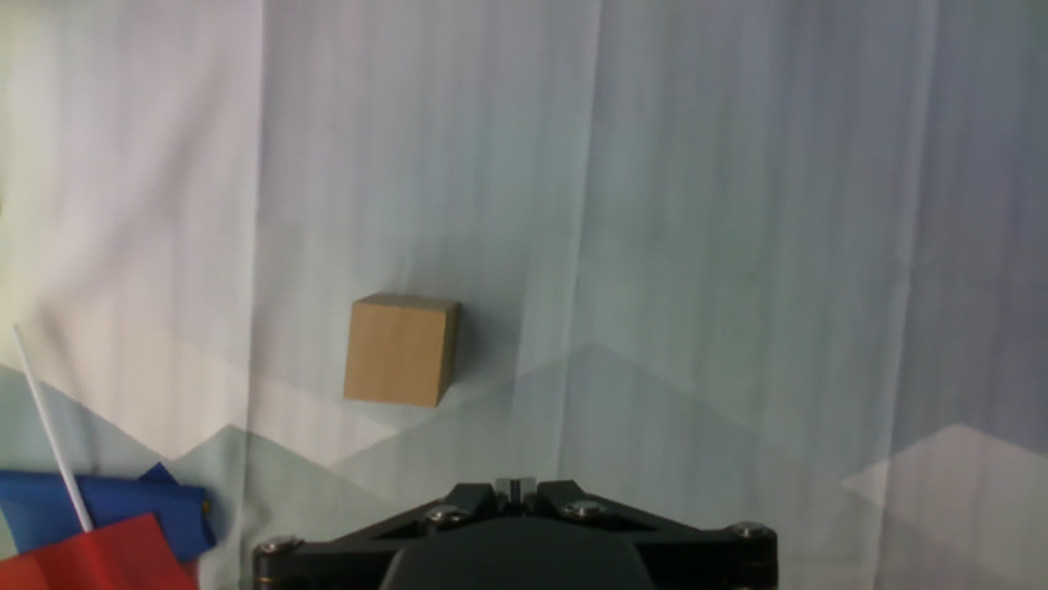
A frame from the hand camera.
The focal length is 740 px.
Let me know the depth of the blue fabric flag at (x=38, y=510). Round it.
Approx. 48 cm

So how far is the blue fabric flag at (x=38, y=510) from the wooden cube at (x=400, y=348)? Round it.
Approx. 27 cm

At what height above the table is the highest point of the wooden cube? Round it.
Approx. 6 cm

